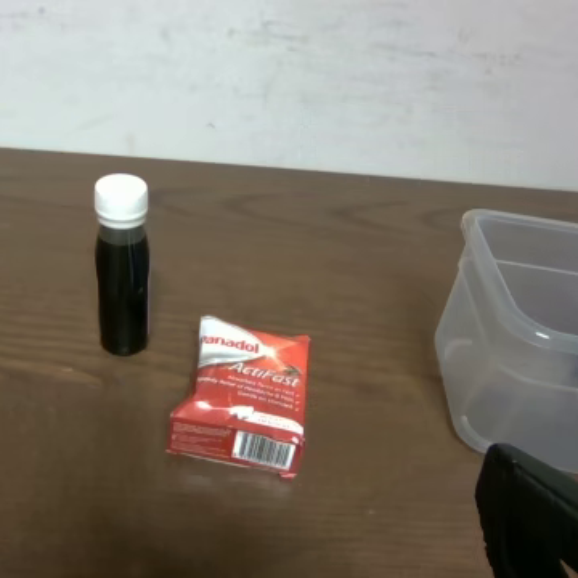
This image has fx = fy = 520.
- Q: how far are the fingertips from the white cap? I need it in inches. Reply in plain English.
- The separation between the fingertips and the white cap measures 8.7 inches.
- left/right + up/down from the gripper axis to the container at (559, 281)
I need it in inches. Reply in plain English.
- The sideways and vertical offset from the gripper's axis to the container at (559, 281) is 8.8 inches to the right and 2.8 inches down.
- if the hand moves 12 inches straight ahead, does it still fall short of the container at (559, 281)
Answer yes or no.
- No
